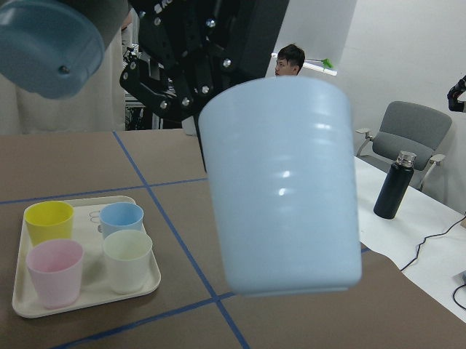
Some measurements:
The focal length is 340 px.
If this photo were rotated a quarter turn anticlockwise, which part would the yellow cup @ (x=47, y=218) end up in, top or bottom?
Bottom.

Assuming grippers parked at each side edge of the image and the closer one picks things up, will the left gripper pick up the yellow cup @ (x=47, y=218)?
Yes.

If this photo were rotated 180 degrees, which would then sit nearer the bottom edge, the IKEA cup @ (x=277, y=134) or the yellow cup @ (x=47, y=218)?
The IKEA cup.

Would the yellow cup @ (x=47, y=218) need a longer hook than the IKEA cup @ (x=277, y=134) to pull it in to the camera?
Yes.

